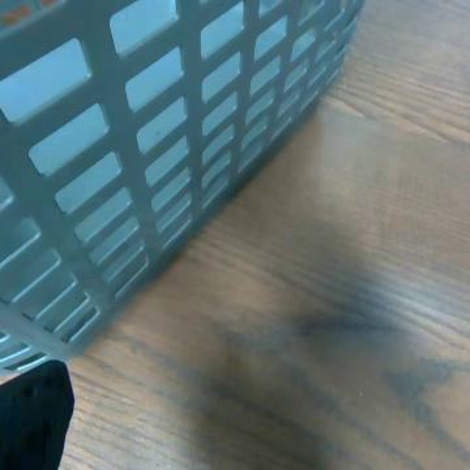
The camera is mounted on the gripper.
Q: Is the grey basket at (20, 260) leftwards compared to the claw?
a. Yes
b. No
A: a
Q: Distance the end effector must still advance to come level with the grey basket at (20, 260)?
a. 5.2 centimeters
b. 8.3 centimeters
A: a
